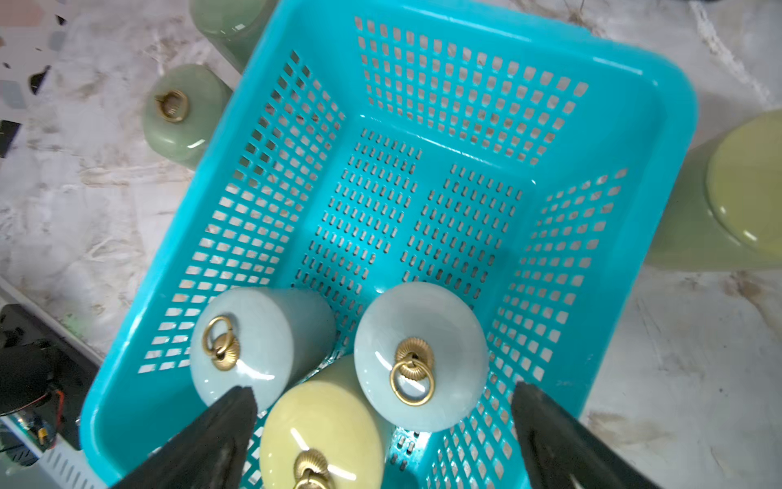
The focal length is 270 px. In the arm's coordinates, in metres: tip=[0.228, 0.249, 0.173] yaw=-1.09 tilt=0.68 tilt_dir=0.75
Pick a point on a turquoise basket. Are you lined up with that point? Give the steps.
Turquoise basket: at (660, 127)
Where the gripper would land if lowered straight down: (408, 362)
Offset right in the picture ≈ 0.131 m
Offset up in the picture ≈ 0.112 m
Picture right, in the arm's axes = (cos(yaw), sin(yaw)) = (cos(-1.09), sin(-1.09)) = (0.462, -0.887)
Picture up, in the arm's axes = (-sin(yaw), cos(yaw)) = (0.887, 0.462)
Move = offset right * picture right + offset up * picture up = 0.131 * (0.462, -0.887) + 0.112 * (0.887, 0.462) = (0.160, -0.064) m
Target = tip + move = (0.228, 0.249) + (0.160, -0.064) = (0.388, 0.185) m
Distance to move = sqrt(0.160^2 + (-0.064)^2) = 0.172 m
Lined up (within 0.02 m)? 0.172 >= 0.02, so no
